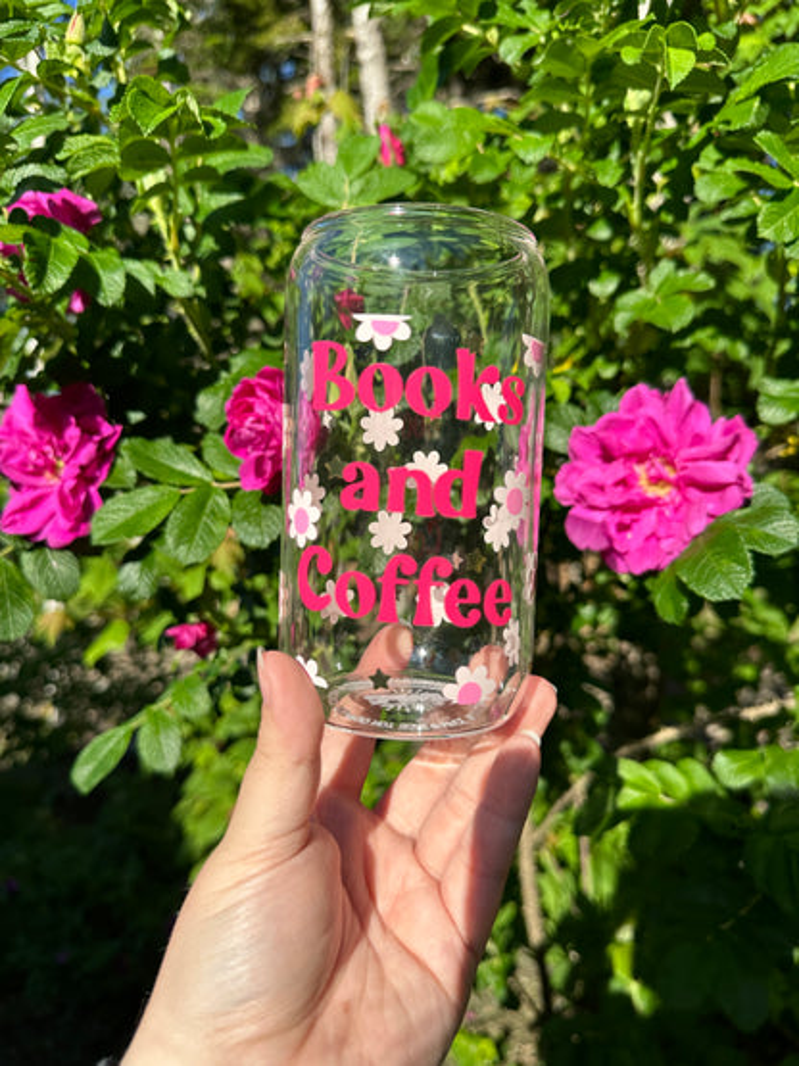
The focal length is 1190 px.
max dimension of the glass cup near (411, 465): 143 mm
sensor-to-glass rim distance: 315 mm
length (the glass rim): 63 mm
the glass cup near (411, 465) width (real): 68 mm
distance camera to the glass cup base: 321 mm
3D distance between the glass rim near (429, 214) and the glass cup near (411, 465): 67 mm
